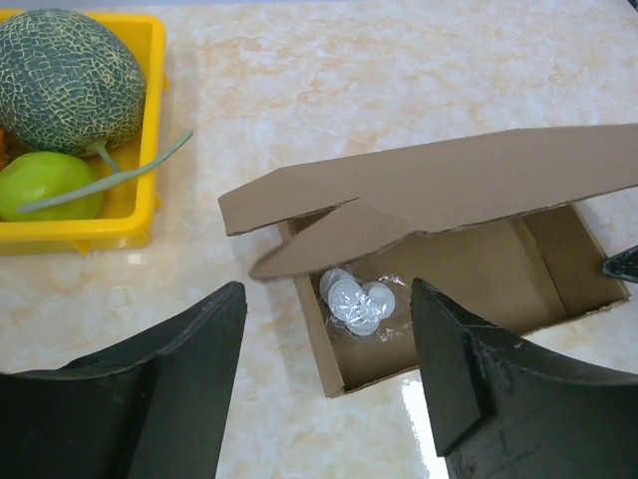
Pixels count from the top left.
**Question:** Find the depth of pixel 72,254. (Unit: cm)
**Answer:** 33.7 centimeters

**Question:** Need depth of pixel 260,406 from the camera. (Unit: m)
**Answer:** 0.305 meters

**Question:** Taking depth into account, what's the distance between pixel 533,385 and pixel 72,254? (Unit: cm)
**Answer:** 37.6 centimeters

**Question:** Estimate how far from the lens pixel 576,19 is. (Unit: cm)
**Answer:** 60.1 centimeters

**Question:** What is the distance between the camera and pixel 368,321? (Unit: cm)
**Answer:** 32.9 centimeters

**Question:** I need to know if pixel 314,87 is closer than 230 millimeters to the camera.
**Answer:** No

